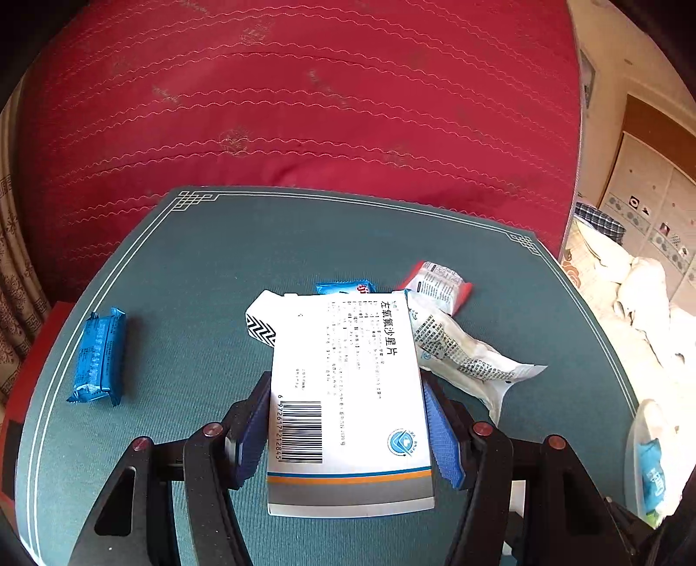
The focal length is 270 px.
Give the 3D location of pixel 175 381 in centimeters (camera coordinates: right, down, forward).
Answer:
(-14.0, 5.9, 17.7)

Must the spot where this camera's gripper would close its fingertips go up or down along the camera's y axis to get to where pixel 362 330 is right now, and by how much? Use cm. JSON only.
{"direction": "up", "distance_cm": 2.4}

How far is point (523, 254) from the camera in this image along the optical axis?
1.422 feet

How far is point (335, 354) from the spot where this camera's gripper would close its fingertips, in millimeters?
23

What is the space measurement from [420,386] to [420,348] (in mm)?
101

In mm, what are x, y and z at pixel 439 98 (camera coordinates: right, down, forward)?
(188, -440, 418)

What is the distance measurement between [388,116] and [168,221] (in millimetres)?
443

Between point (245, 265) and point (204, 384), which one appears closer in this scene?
point (204, 384)

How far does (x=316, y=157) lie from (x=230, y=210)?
0.671ft

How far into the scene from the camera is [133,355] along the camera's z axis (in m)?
0.180

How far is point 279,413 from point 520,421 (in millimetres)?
221

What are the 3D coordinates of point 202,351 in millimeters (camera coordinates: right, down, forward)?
(-125, 38, 201)

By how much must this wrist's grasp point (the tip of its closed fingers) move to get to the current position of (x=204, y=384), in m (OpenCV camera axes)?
(-0.114, 0.026, 0.052)

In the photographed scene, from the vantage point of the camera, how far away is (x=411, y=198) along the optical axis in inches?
20.32

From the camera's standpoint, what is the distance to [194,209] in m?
0.358

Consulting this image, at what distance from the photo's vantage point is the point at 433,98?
41.7 centimetres

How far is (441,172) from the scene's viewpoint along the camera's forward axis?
497 mm

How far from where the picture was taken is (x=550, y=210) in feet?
1.936

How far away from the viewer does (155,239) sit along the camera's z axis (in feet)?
0.960

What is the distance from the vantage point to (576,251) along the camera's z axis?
0.783 meters

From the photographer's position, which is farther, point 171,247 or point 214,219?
point 214,219

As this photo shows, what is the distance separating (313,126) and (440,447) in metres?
0.525

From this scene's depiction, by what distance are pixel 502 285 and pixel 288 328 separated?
1.092 ft

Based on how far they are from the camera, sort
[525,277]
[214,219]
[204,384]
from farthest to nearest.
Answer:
[525,277] > [214,219] > [204,384]

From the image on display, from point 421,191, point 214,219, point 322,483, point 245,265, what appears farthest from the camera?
point 421,191

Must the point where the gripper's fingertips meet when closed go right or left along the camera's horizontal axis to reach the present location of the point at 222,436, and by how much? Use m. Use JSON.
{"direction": "left", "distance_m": 0.041}
